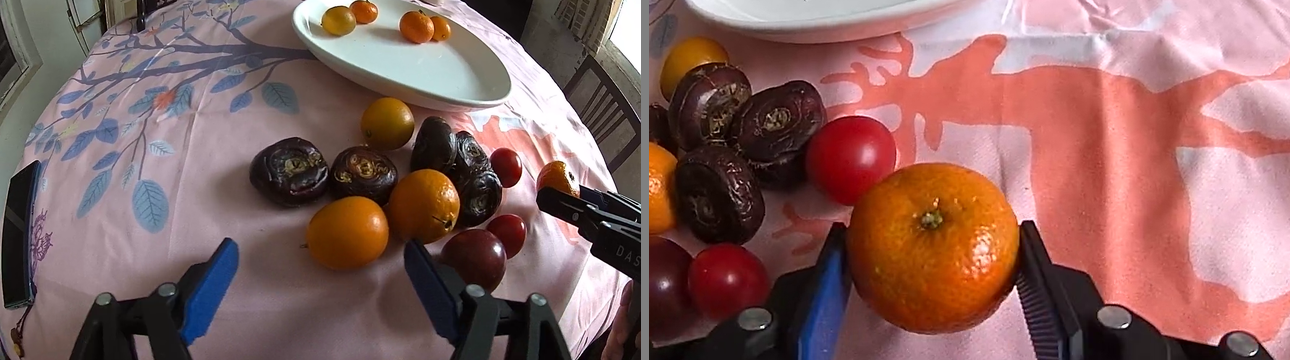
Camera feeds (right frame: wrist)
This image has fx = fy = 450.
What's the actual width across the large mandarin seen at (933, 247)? 0.041m
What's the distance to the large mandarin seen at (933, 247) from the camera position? 0.098m
